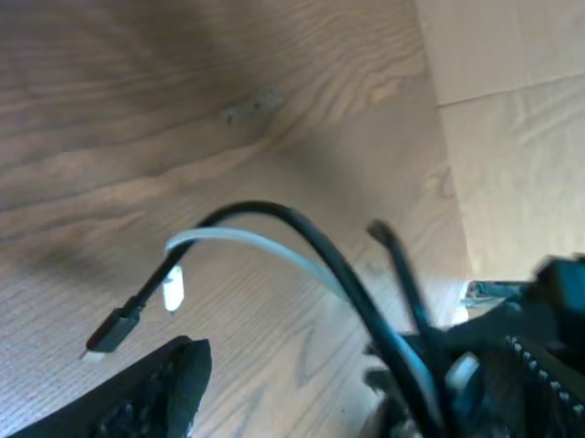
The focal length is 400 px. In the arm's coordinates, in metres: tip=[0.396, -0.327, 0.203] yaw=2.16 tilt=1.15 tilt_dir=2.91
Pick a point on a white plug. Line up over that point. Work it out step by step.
White plug: pixel (174, 281)
Where the gripper would land: (7, 327)
Offset right in the image ≈ 0.091 m
Offset up in the image ≈ 0.030 m
Image right, in the arm's axes = (cos(yaw), sin(yaw)) = (cos(2.16), sin(2.16)) = (-0.556, 0.831)
Image up, in the arm's axes = (-sin(yaw), cos(yaw)) = (-0.831, -0.556)
Move = offset right × image right + offset up × image up = 0.091 × (-0.556, 0.831) + 0.030 × (-0.831, -0.556) = (-0.076, 0.059) m
New position = tip + move = (0.396, -0.327) + (-0.076, 0.059) = (0.320, -0.268) m
Distance to move = √((-0.076)² + 0.059²) = 0.096 m
Lined up to begin with (within 0.02 m)? 0.096 ≥ 0.02, so no
